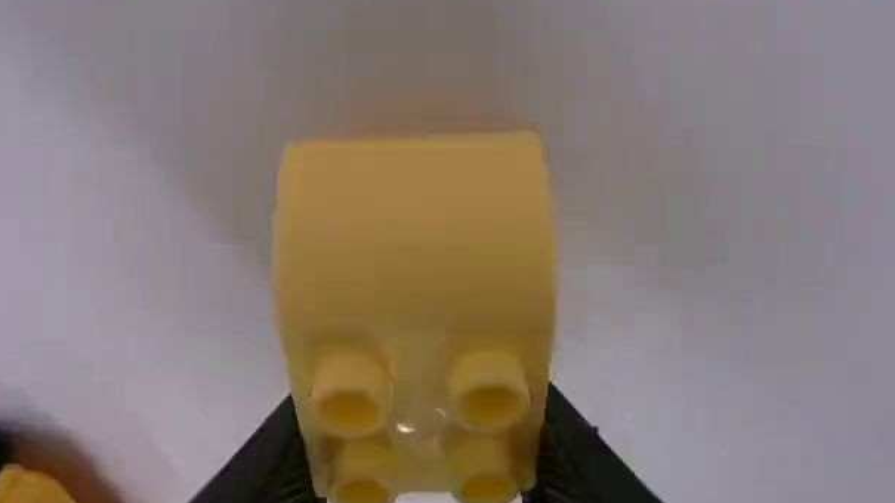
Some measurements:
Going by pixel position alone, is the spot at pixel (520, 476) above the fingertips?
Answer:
No.
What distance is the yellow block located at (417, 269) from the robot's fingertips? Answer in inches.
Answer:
1.6 inches, roughly.
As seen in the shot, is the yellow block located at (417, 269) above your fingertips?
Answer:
Yes.
